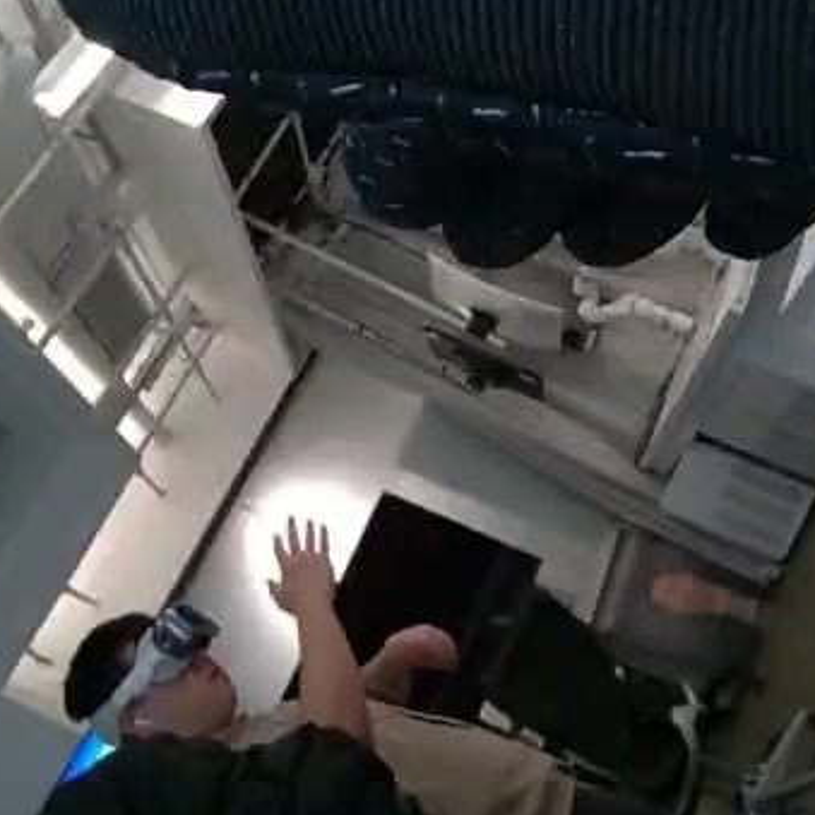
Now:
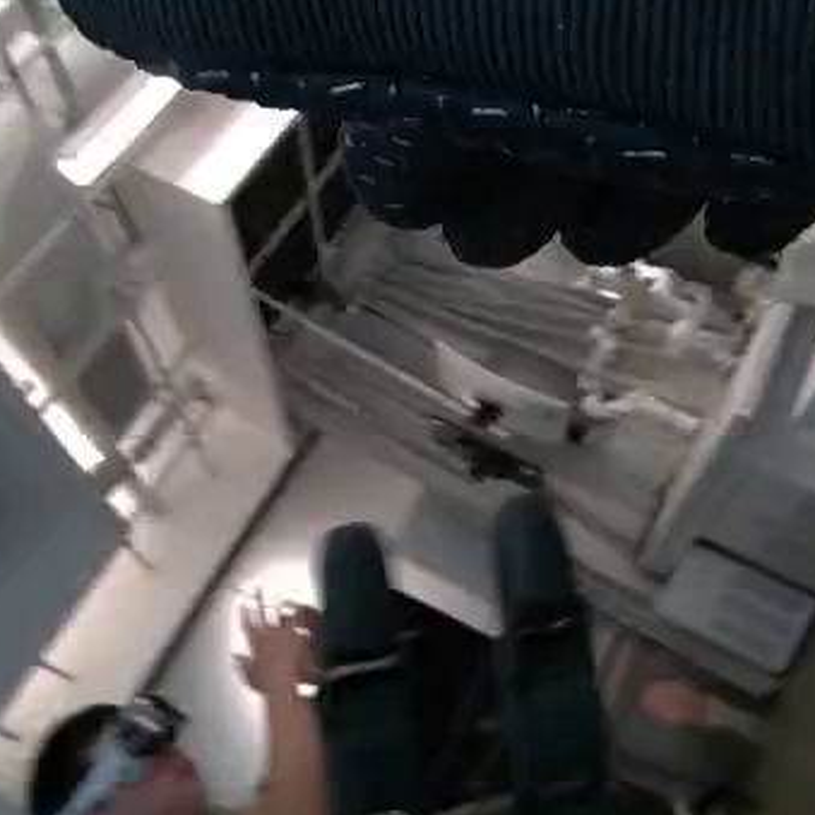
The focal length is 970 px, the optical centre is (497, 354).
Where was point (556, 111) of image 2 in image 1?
on the gripper
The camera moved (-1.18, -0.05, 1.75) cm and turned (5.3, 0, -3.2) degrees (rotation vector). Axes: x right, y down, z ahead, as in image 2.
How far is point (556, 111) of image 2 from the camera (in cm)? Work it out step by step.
Match in image 1: it moves with the camera, so can't triangulate
Depth ≈ 7.3 cm
